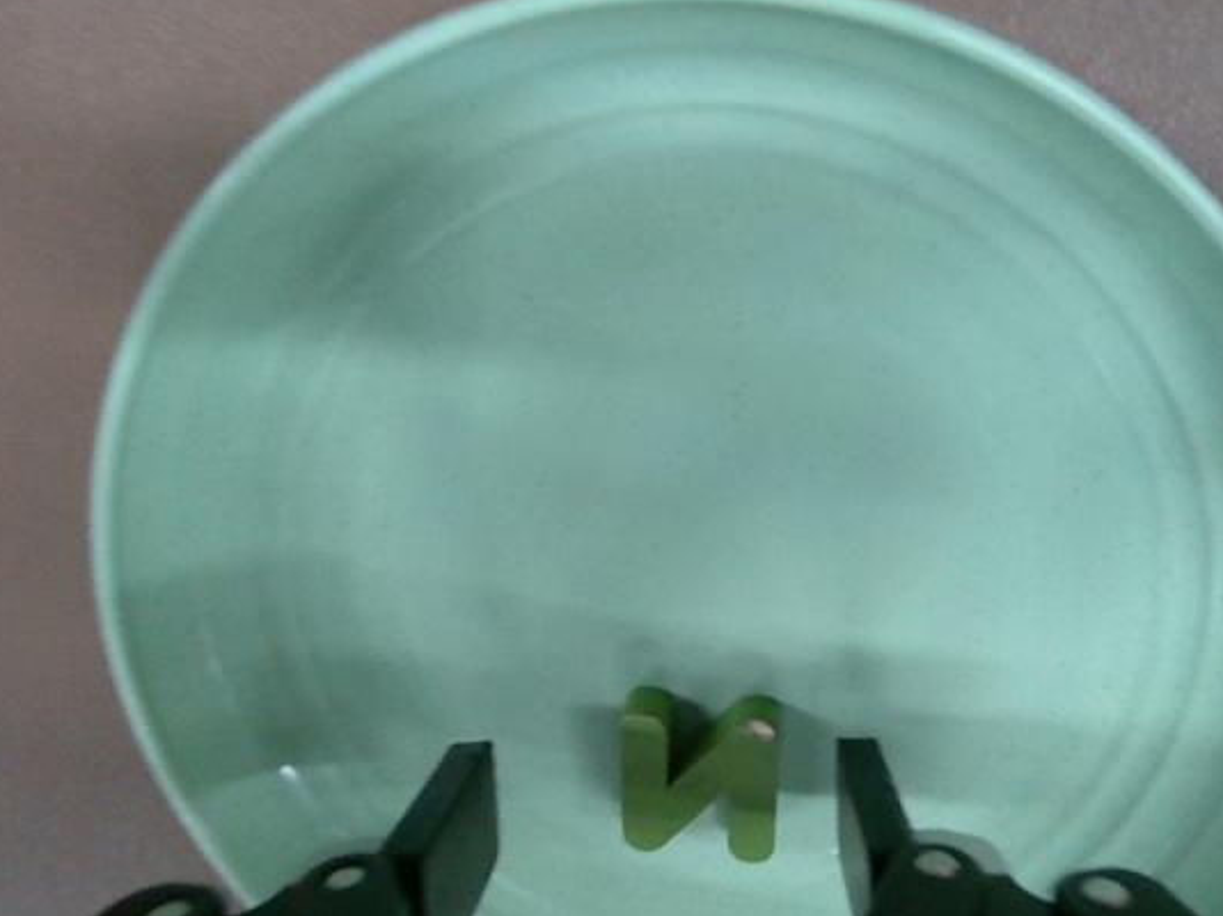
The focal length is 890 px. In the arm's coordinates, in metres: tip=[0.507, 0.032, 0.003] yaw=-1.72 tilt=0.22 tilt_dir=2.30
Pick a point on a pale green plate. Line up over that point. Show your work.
Pale green plate: at (713, 337)
Going straight down, the gripper lands at: (663, 777)
Gap right in the picture ≈ 0.010 m
Gap up in the picture ≈ 0.081 m
Picture right, in the arm's axes = (cos(yaw), sin(yaw)) = (cos(-1.72), sin(-1.72)) = (-0.149, -0.989)
Picture up, in the arm's axes = (-sin(yaw), cos(yaw)) = (0.989, -0.149)
Move = gap right × picture right + gap up × picture up = 0.010 × (-0.149, -0.989) + 0.081 × (0.989, -0.149) = (0.079, -0.022) m
New position = tip + move = (0.507, 0.032) + (0.079, -0.022) = (0.586, 0.010) m
Distance to move = √(0.079² + (-0.022)²) = 0.082 m
Lined up before moving (within 0.02 m)? 0.082 ≥ 0.02, so no
